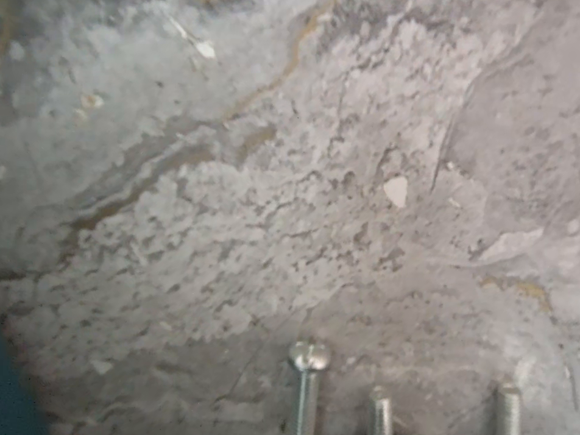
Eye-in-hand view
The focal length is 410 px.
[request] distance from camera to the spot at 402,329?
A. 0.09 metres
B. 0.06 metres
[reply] A
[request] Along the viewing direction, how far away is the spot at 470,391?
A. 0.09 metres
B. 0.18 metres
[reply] A
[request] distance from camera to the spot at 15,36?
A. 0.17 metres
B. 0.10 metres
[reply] B
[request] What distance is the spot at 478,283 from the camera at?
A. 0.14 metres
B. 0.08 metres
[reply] B
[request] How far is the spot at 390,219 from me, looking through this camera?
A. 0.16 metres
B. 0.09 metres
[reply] B
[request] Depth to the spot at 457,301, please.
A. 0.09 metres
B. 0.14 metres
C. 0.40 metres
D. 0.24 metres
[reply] A
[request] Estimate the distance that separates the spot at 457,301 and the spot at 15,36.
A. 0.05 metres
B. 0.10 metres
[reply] B
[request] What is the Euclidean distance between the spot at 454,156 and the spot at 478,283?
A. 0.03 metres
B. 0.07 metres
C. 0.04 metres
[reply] A
